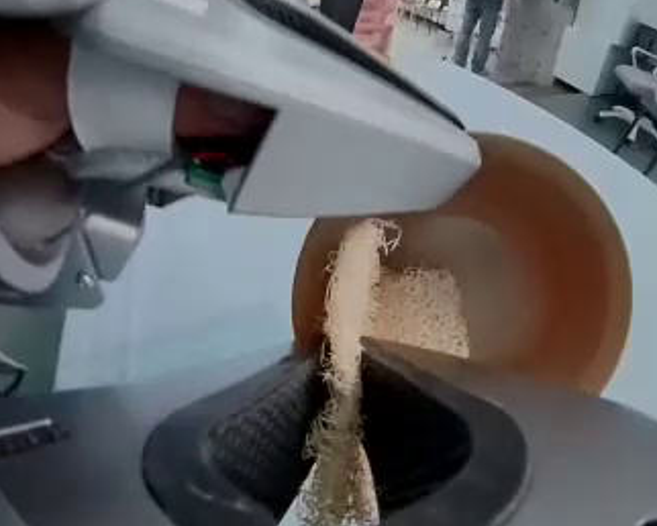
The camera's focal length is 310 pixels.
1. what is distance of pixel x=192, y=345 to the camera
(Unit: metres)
0.233
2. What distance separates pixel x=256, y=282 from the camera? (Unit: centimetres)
26.0
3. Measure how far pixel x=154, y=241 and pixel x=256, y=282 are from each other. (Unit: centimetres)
12.4
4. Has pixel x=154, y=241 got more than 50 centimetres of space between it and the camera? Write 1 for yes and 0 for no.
0
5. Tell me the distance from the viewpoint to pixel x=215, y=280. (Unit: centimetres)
26.4
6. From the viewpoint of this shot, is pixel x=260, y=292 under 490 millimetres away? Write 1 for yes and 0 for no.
1
